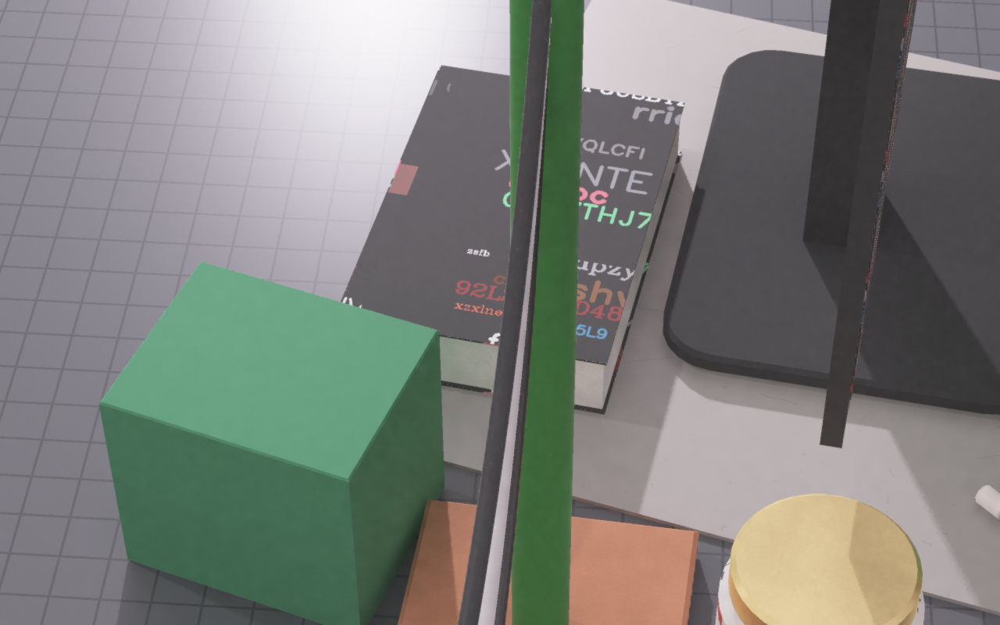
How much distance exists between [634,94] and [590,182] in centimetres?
6.6

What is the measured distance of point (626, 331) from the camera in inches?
41.61

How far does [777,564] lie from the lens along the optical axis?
2.696ft

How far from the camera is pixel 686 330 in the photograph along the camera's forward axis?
104.5 cm

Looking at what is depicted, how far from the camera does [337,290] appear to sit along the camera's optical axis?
1.081 metres

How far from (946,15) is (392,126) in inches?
11.67

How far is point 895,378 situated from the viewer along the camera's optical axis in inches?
40.29

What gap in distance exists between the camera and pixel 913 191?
3.636 feet

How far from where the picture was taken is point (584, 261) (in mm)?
1044

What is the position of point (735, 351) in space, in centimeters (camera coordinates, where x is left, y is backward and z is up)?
(-10.3, -103.6, -1.7)

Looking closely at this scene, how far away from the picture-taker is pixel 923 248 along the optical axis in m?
1.081

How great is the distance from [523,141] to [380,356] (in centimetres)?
23.4

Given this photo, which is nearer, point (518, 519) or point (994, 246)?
point (518, 519)

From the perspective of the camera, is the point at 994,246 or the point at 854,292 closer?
the point at 854,292

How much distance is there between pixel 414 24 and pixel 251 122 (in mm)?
109

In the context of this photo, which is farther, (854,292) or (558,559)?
(558,559)

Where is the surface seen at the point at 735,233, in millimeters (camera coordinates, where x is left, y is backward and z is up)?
(-108, -1089, 37)
